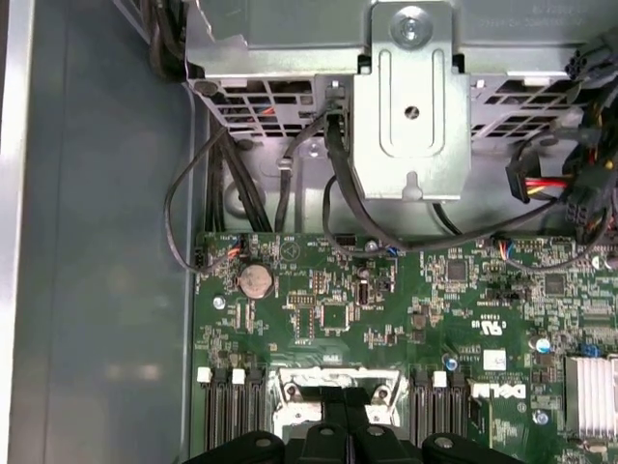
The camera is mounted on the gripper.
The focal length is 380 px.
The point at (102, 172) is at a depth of 15 centimetres.
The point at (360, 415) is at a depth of 12 centimetres.
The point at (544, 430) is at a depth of 22 centimetres.
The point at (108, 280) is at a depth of 15 centimetres.
